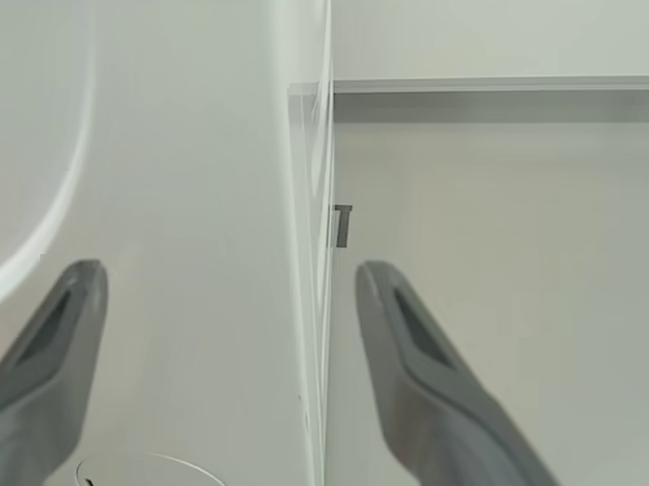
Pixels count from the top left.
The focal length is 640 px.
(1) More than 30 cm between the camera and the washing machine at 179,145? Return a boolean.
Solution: False
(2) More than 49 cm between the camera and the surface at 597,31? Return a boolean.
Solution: True
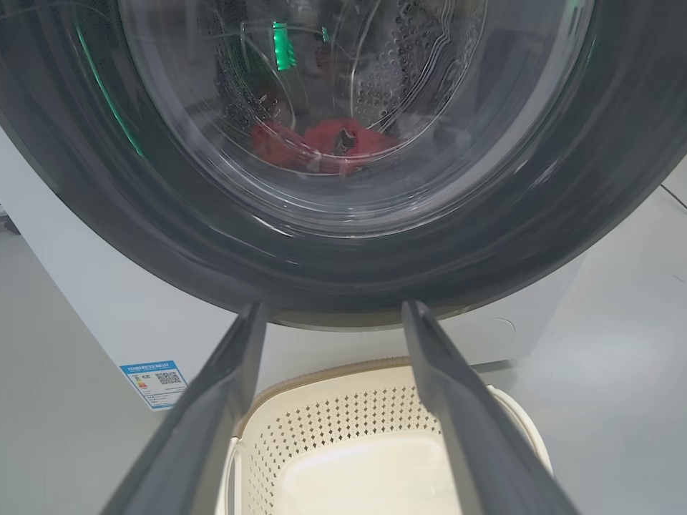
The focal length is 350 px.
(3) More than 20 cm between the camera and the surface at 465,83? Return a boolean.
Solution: True
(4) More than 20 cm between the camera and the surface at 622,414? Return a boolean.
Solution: True
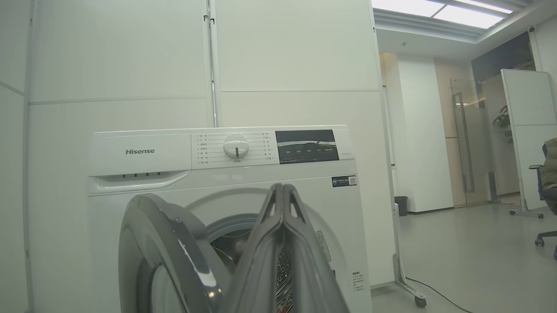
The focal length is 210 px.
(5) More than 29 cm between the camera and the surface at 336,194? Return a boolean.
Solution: True
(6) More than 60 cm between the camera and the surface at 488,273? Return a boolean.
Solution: True
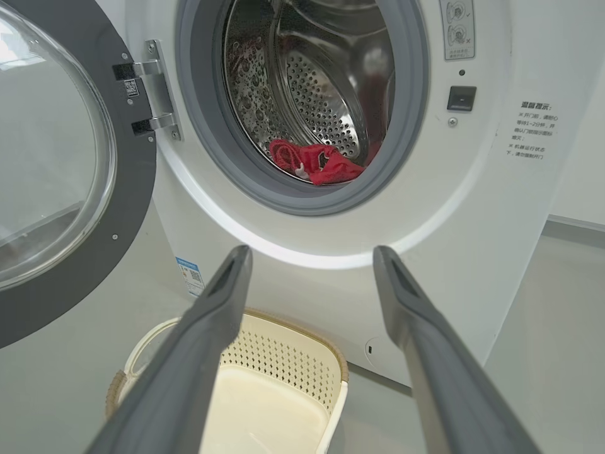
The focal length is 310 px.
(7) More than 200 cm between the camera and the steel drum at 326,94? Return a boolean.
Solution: False
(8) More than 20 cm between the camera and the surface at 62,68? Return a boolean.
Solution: True
